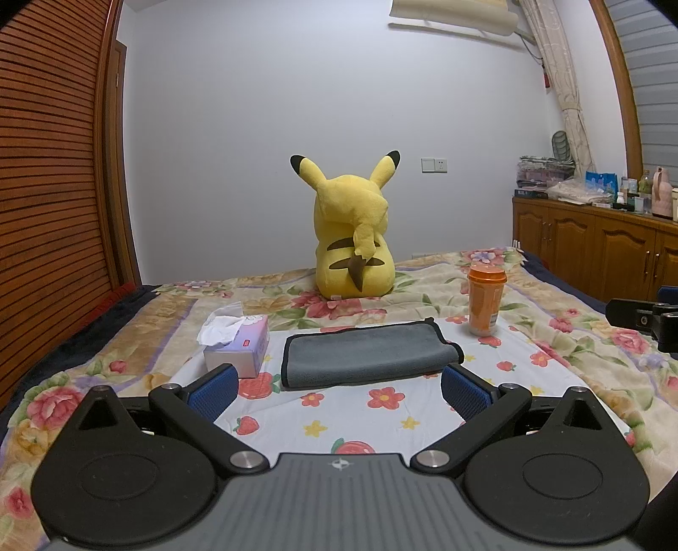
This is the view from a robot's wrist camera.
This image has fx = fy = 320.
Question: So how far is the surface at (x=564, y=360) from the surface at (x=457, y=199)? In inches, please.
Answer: 63.9 inches.

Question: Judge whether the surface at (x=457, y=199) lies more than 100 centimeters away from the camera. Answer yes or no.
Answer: Yes.

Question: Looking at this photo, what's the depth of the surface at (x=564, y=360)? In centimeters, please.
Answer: 48.7 centimeters.

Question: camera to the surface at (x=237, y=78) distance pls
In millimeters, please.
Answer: 1529 millimeters.

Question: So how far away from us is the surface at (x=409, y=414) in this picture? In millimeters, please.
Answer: 408 millimeters.

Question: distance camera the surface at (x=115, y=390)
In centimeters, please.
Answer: 45.2 centimeters.

